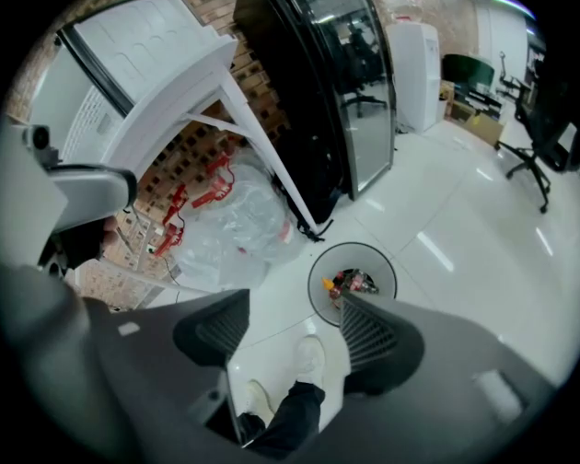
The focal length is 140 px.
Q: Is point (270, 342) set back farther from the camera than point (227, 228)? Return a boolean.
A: true
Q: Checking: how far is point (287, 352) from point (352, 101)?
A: About 99.4 centimetres, straight-line.
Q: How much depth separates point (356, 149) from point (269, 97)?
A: Close to 7.9 centimetres.
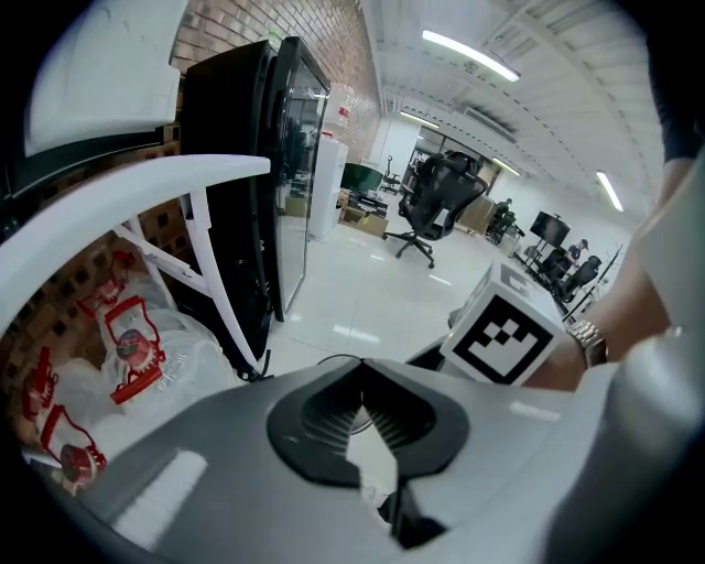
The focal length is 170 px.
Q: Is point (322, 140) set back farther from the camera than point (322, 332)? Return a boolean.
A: true
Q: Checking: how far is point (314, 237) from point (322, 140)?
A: About 80.9 centimetres, straight-line.
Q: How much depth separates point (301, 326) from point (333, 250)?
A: Close to 61.7 centimetres.
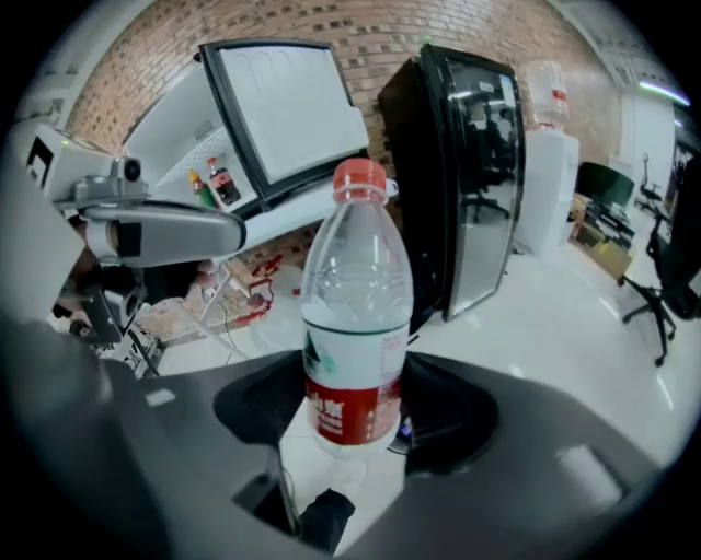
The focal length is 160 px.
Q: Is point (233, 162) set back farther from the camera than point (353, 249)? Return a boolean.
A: true
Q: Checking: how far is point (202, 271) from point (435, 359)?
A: About 17.5 centimetres, straight-line.
